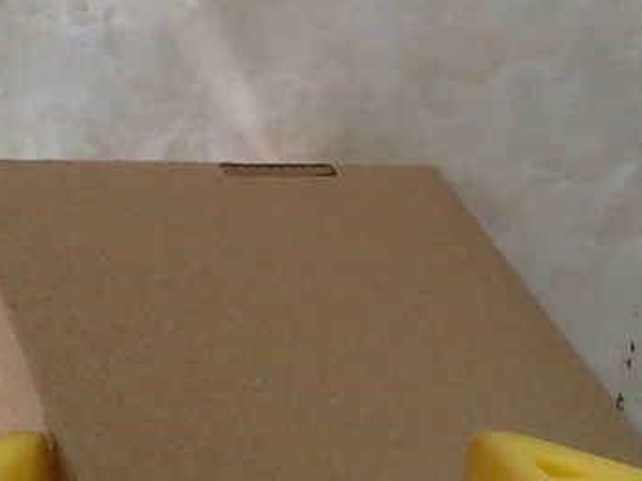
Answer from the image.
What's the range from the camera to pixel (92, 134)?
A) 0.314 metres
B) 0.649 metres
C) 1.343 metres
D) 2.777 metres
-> A) 0.314 metres
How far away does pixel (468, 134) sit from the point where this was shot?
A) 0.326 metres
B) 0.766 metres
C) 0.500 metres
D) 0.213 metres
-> D) 0.213 metres
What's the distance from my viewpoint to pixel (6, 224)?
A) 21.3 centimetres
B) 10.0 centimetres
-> B) 10.0 centimetres
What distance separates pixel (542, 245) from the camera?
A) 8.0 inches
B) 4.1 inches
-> A) 8.0 inches
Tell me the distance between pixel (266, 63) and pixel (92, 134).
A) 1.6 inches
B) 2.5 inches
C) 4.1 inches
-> C) 4.1 inches
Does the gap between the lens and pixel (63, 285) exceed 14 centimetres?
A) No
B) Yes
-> A) No
